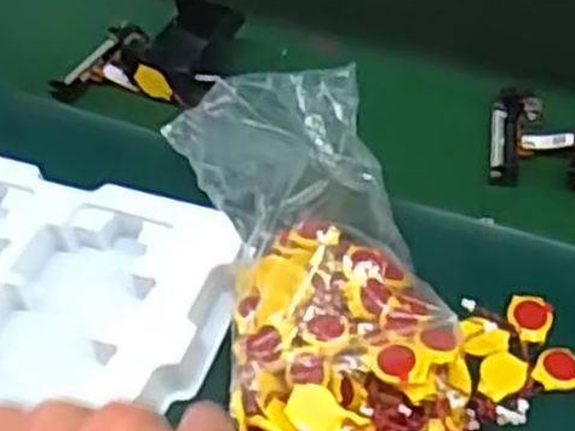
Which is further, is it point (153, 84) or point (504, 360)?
point (153, 84)

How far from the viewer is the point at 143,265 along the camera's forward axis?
43.5 centimetres

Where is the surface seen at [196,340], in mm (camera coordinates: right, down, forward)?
(-40, 56, 413)

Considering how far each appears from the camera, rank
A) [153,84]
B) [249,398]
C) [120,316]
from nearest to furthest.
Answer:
[249,398], [120,316], [153,84]

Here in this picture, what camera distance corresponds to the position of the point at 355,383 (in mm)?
379

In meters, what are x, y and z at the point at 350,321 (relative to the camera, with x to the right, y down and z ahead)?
(0.027, 0.045, 0.390)

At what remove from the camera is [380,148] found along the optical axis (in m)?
0.63

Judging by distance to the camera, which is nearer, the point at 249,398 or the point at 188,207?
the point at 249,398

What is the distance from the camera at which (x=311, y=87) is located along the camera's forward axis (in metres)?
0.44

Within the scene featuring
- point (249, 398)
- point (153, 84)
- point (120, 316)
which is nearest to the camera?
point (249, 398)

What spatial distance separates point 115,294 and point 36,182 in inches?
3.16

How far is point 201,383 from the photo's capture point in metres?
0.41

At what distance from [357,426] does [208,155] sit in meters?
0.15

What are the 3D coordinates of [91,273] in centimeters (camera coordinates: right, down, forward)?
(-9.2, 2.7, 44.2)

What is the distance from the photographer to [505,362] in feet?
1.31

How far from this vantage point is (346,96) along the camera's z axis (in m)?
0.43

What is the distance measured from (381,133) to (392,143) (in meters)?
0.01

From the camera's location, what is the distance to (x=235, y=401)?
376mm

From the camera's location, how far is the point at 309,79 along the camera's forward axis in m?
0.44

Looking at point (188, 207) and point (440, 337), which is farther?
point (188, 207)

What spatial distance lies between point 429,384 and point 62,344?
0.17 meters
